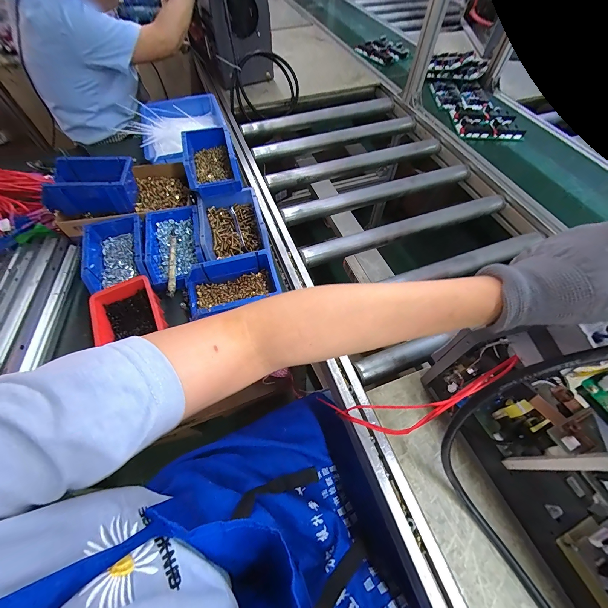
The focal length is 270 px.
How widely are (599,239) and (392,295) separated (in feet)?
0.489

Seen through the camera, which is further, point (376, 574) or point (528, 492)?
point (376, 574)

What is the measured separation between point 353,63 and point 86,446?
1465 millimetres

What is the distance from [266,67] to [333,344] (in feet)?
3.771

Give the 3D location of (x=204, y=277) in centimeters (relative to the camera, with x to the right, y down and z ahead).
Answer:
(-18.1, -4.7, 49.8)

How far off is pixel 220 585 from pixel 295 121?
1161mm

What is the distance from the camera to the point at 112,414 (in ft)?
0.532

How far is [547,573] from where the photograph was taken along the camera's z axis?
353 mm

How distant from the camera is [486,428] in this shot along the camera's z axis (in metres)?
0.420

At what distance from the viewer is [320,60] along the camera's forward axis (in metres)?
1.151

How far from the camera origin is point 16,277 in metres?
0.524

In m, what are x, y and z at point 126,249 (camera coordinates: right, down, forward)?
(-0.357, -0.109, 0.553)

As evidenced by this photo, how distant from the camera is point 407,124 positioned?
94.9 cm

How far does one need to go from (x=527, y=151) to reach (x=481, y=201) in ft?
1.008

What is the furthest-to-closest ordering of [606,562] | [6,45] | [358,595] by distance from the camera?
[6,45] → [358,595] → [606,562]

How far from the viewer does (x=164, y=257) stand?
21.35 inches

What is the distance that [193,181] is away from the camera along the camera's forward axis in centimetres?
57.1

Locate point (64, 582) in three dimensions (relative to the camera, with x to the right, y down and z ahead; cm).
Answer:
(-12.0, 14.0, 13.7)

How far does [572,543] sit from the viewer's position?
35.1 cm

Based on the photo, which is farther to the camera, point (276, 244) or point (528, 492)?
point (276, 244)

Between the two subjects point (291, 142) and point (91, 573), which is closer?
point (91, 573)

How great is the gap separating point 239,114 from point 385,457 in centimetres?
113.2

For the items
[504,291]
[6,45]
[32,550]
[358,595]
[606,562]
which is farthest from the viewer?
[6,45]
